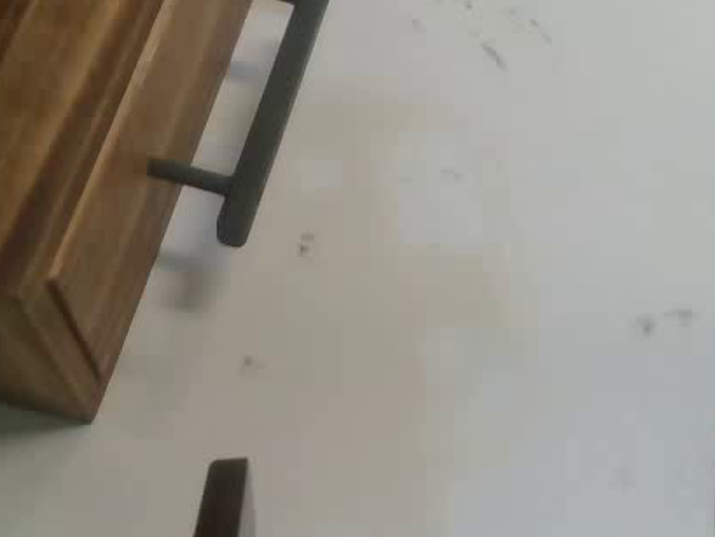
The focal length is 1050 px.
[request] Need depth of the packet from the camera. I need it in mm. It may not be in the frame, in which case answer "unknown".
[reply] unknown
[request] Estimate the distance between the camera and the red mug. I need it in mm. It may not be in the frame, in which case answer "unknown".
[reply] unknown
[request] Give a pixel on a handle, and its distance along the optical axis in mm. It may not be in the frame, in which case answer "unknown".
[reply] x=273, y=97, 519 millimetres
[request] Camera distance of pixel x=285, y=527? I need it in mm.
[reply] 488
[request] In this image, is pixel x=700, y=163 over 940 millimetres away from the camera? Write 1 for yes and 0 for no.
[reply] 0
